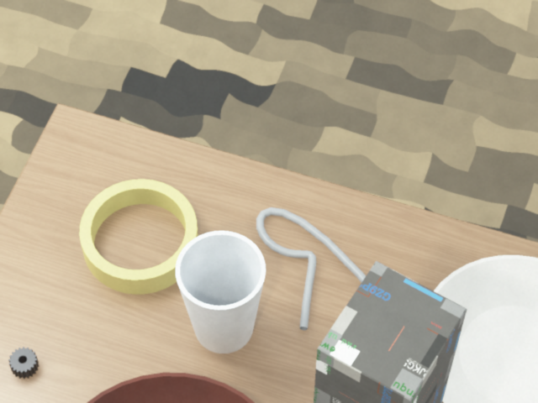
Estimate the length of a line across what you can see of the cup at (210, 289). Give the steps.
True span ~ 6.1 cm
Endpoints: (177, 282), (259, 300)
Apparent span = sqrt((259 - 177)**2 + (300 - 282)**2) = 84 px
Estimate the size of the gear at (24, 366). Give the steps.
True span ~ 2.4 cm
Endpoints: (18, 348), (28, 378)
Apparent span = sqrt((28 - 18)**2 + (378 - 348)**2) = 32 px
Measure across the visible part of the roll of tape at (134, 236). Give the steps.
True span ~ 9.7 cm
Endpoints: (111, 287), (160, 182)
Apparent span = sqrt((160 - 111)**2 + (287 - 182)**2) = 116 px
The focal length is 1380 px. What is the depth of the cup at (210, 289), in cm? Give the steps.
Depth = focal length * true span / apparent span = 1380 * 6.1 / 84 = 100.2 cm
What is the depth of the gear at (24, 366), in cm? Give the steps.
Depth = focal length * true span / apparent span = 1380 * 2.4 / 32 = 103.5 cm
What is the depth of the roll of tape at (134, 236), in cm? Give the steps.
Depth = focal length * true span / apparent span = 1380 * 9.7 / 116 = 115.4 cm
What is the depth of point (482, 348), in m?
1.07
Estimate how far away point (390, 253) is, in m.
1.11
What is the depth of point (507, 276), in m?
1.09
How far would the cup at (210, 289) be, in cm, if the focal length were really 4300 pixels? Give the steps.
Depth = focal length * true span / apparent span = 4300 * 6.1 / 84 = 312.3 cm
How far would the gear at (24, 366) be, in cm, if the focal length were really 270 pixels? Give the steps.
Depth = focal length * true span / apparent span = 270 * 2.4 / 32 = 20.2 cm
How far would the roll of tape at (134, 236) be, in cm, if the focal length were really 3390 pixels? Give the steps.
Depth = focal length * true span / apparent span = 3390 * 9.7 / 116 = 283.5 cm
